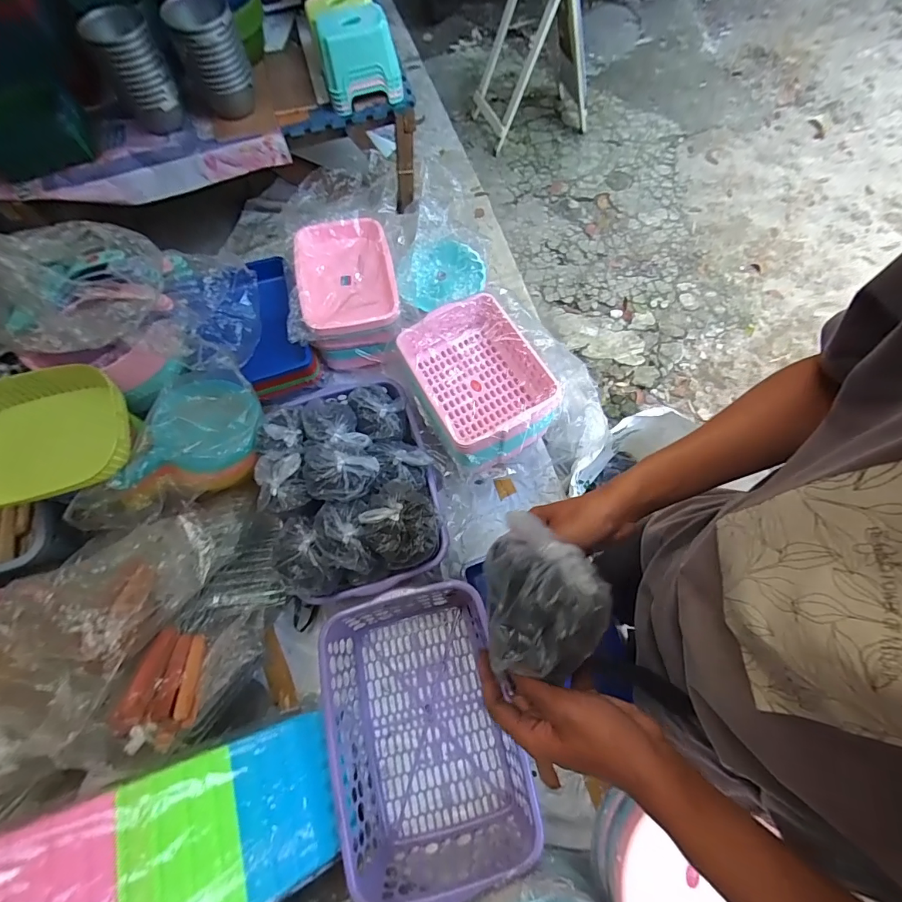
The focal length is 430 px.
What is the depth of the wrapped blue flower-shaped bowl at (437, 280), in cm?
109.0
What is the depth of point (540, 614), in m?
0.33
